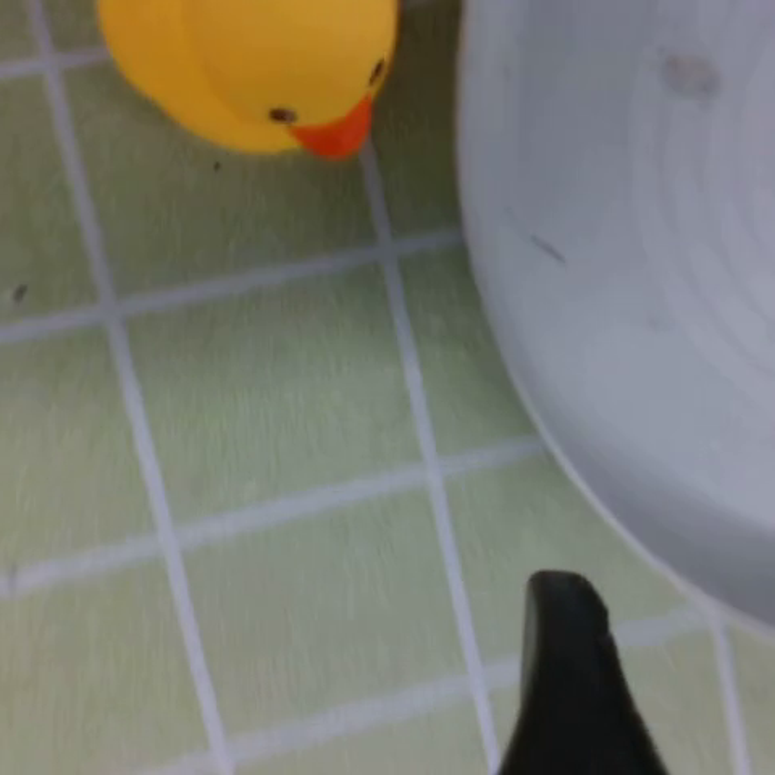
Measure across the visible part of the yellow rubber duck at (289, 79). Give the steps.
Real size ≈ 4.2 cm
Edge pixels: (126, 79), (385, 79)
Size in pixels = 385 - 126 = 259 px
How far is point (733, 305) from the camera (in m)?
0.190
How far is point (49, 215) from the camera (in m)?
0.166
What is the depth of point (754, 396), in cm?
19.2
